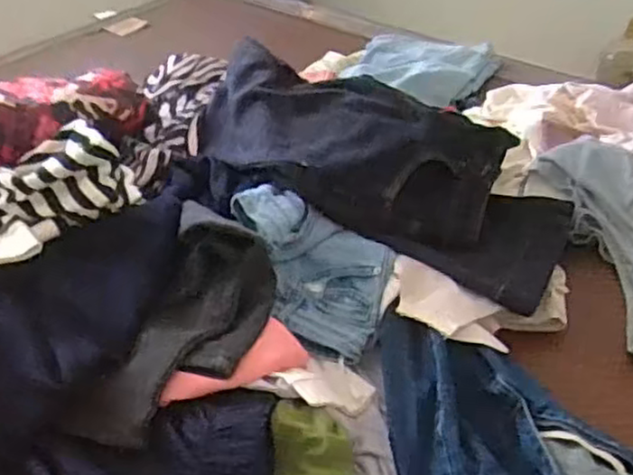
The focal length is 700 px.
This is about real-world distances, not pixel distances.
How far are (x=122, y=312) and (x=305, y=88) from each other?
1.289ft

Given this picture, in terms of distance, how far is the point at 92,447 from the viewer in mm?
631

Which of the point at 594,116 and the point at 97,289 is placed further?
the point at 594,116

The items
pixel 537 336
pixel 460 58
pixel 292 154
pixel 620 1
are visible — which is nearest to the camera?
pixel 537 336

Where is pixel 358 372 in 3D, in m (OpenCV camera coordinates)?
(0.043, 0.140, 0.726)

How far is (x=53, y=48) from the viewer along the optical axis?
155.1cm

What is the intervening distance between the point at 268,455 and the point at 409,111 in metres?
0.47

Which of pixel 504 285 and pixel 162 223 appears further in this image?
pixel 162 223

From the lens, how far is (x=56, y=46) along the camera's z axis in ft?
5.10

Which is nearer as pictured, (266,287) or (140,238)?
(266,287)

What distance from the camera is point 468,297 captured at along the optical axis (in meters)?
0.73

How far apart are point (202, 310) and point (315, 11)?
99.3 cm

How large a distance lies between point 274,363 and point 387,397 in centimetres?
11.1

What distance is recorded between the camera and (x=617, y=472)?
57.9 centimetres

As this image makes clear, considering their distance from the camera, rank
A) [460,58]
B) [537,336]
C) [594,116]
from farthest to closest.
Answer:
[460,58] → [594,116] → [537,336]

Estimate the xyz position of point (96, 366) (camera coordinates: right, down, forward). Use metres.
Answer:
(-0.214, 0.125, 0.685)

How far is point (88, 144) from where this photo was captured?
791 millimetres

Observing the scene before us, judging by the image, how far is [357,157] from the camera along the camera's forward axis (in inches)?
31.80

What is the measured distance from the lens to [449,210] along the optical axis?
0.79 meters

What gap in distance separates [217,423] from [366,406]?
0.15m

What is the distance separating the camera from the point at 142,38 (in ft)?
4.91

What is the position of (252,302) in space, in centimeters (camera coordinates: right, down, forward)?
(-6.5, 6.7, 71.7)

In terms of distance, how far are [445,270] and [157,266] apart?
1.028 feet
